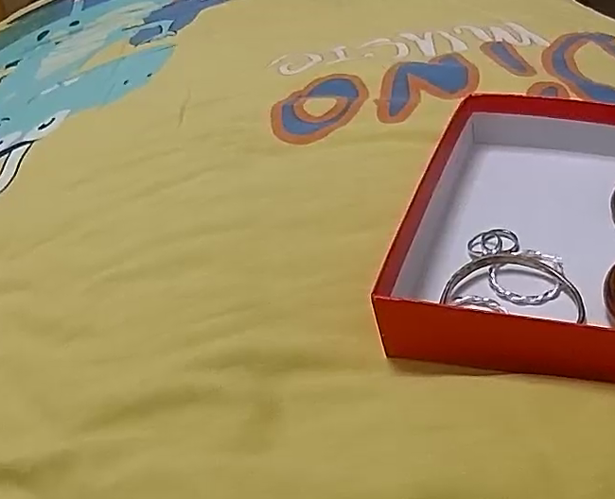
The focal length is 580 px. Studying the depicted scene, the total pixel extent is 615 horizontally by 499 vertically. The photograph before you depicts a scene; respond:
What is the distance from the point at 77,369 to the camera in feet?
1.00

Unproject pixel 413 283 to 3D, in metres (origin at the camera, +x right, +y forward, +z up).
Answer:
(0.053, 0.287, -0.017)

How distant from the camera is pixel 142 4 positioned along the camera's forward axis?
1.31 metres

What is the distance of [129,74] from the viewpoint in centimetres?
77.0

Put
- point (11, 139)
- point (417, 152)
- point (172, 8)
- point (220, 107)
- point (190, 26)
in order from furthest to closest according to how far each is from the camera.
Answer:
point (172, 8)
point (190, 26)
point (11, 139)
point (220, 107)
point (417, 152)

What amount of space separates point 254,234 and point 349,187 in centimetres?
6.9

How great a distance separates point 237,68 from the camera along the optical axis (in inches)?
25.38

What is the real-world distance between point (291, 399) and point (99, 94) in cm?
61.8

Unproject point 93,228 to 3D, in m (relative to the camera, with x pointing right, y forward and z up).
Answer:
(-0.161, 0.421, 0.023)

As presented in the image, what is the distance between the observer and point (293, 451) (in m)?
0.23

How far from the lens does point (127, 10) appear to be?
1.28 metres

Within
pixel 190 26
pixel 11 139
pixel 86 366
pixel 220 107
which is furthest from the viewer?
pixel 190 26

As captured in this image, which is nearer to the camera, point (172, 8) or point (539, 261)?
point (539, 261)

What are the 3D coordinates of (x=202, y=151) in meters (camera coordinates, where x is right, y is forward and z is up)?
(-0.086, 0.469, 0.081)

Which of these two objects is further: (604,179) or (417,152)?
(417,152)

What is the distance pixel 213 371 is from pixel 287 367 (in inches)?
1.45

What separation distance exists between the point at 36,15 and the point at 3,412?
1515mm

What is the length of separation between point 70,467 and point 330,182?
9.29 inches

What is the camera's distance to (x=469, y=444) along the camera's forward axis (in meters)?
0.20

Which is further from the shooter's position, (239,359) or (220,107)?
(220,107)

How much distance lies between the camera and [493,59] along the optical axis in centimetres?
51.7

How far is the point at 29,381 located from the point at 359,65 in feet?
1.34

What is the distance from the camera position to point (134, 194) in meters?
0.44
